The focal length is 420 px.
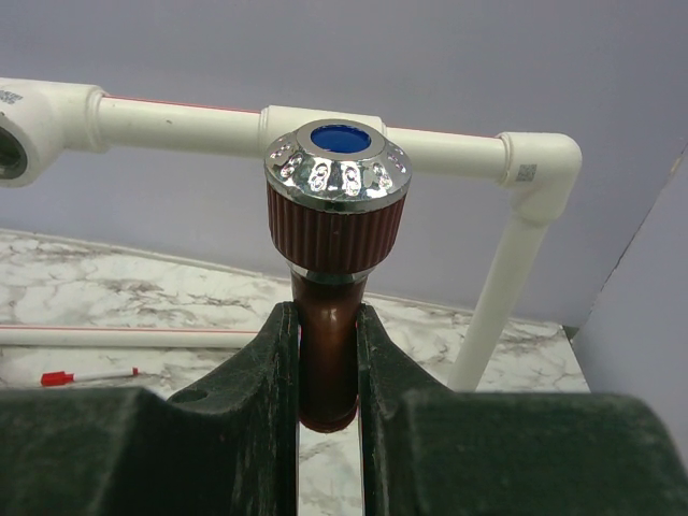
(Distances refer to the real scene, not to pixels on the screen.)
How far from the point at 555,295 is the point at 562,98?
32.8 cm

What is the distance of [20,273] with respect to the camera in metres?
0.655

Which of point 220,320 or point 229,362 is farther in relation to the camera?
point 220,320

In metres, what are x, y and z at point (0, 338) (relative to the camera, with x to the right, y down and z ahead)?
(-0.452, 0.100, 0.542)

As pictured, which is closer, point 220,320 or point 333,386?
point 333,386

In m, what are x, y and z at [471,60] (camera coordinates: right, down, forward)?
(0.154, -0.248, 0.518)

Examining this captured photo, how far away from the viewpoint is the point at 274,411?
96 millimetres

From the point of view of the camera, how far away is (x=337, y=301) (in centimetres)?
12.4

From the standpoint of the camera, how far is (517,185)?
24.1cm

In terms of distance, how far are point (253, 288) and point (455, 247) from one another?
0.337 metres

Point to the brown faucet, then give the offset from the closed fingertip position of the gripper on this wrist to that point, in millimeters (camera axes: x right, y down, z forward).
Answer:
[335, 220], offset (3, -29, -51)

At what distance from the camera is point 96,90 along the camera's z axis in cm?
20.6

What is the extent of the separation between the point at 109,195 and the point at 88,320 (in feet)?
0.714

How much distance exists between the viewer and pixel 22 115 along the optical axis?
17.9 centimetres

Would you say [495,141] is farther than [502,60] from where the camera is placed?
No

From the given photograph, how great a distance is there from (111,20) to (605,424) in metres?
0.679

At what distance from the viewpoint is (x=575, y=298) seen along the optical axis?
2.317 ft

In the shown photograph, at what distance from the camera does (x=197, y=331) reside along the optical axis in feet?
1.893
